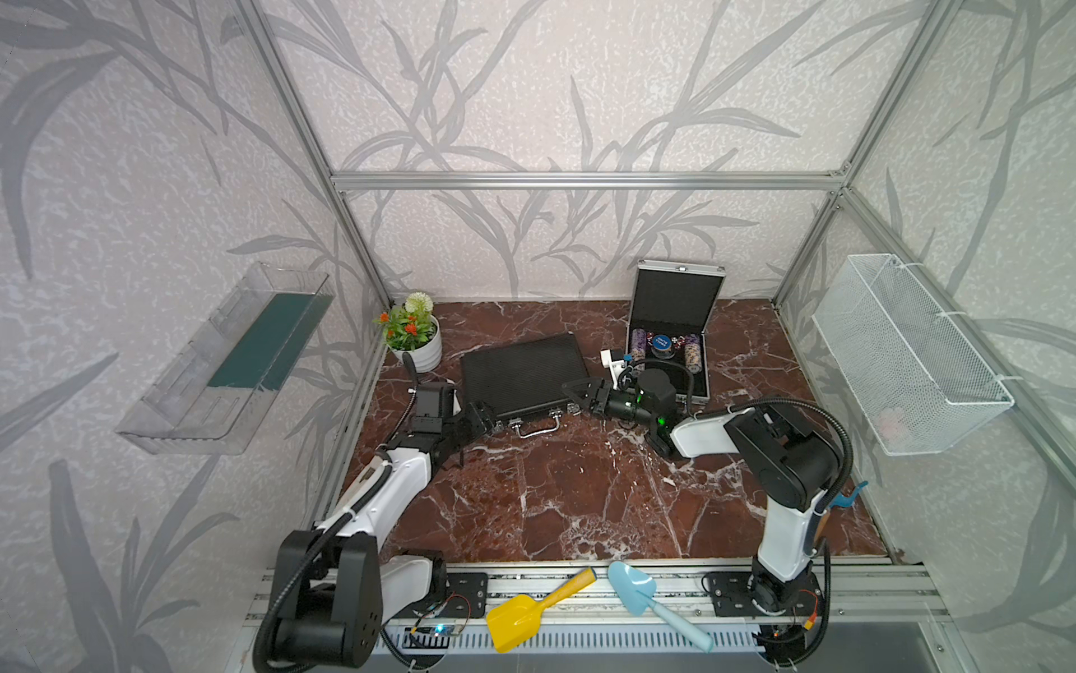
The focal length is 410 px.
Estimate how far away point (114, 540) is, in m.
0.53
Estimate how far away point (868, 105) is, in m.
0.85
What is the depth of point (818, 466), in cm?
51.6
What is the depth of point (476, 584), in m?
0.76
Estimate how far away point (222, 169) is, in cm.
68.6
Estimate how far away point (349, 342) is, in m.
1.09
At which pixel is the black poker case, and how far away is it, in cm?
(532, 378), 100.1 cm
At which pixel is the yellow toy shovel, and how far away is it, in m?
(514, 621), 0.720 m
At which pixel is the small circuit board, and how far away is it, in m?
(447, 628), 0.718 m
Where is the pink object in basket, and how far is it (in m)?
(887, 419), 0.753 m
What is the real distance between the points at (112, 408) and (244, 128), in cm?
50.6
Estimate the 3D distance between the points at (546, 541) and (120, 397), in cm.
68.5
